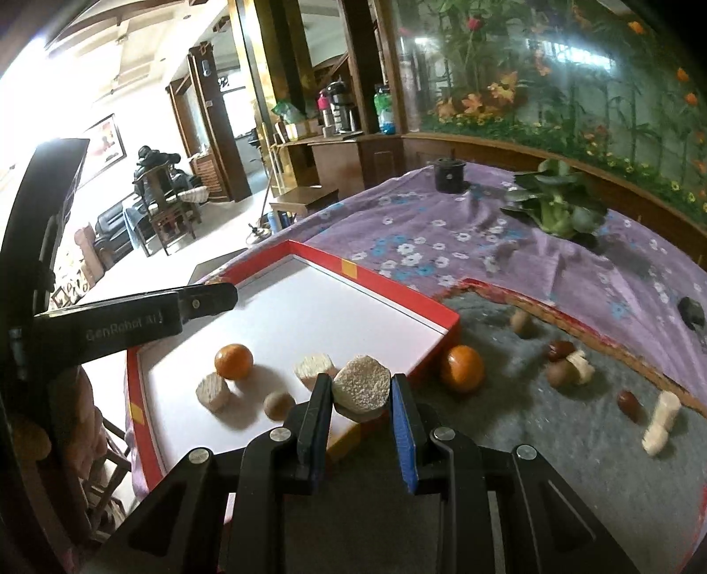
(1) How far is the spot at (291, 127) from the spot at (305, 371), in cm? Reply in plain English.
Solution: The Euclidean distance from the spot at (291, 127) to the spot at (305, 371) measures 199.9cm.
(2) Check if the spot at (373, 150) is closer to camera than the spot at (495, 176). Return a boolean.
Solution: False
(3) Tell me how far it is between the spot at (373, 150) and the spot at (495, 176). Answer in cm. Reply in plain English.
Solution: The spot at (495, 176) lies at a distance from the spot at (373, 150) of about 102.5cm.
